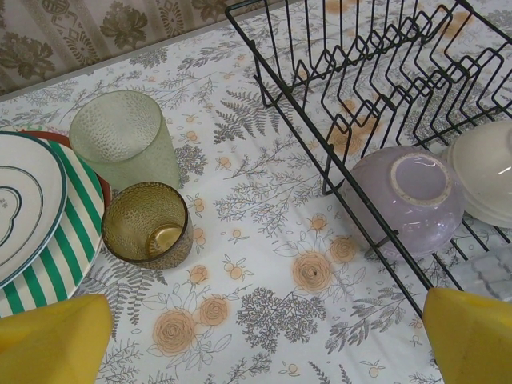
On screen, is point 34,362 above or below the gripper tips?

below

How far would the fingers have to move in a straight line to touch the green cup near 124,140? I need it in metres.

about 0.287 m

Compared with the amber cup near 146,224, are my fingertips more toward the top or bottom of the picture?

bottom

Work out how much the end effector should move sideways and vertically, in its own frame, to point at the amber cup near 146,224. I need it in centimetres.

left: 11.9 cm, down: 10.0 cm

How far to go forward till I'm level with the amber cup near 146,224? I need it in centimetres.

about 20.7 cm

